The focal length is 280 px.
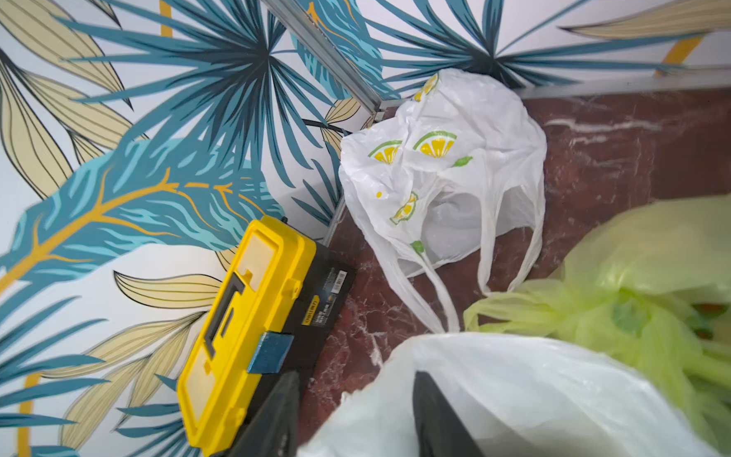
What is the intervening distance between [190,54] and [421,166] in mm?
420

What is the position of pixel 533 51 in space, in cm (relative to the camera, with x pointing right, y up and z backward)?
(24.3, 23.9, -41.4)

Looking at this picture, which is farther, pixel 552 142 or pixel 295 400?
pixel 552 142

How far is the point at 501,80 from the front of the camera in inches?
19.12

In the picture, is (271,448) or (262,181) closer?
(271,448)

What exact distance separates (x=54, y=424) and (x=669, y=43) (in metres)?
1.00

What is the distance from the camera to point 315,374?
543mm

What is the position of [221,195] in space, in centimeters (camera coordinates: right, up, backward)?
(-28.0, 6.0, -53.0)

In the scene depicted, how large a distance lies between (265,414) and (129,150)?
0.51 m

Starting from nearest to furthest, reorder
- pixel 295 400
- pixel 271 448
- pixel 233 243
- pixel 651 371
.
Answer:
1. pixel 271 448
2. pixel 295 400
3. pixel 651 371
4. pixel 233 243

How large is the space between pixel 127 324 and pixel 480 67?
2.418ft

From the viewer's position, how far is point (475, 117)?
46.1cm

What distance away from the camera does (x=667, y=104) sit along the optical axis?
0.34m

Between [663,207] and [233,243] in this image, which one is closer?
[663,207]

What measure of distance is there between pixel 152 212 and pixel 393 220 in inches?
16.12

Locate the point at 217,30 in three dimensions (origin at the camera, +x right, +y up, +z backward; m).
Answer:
(-0.255, 0.316, -0.465)

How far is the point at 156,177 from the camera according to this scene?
1.479ft

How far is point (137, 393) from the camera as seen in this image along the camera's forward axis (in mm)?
509

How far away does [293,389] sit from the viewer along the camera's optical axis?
9.0 cm

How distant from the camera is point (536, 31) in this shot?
386 mm

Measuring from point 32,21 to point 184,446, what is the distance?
2.432 feet

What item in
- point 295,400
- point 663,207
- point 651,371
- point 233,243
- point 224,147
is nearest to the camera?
point 295,400

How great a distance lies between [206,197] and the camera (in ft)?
1.68
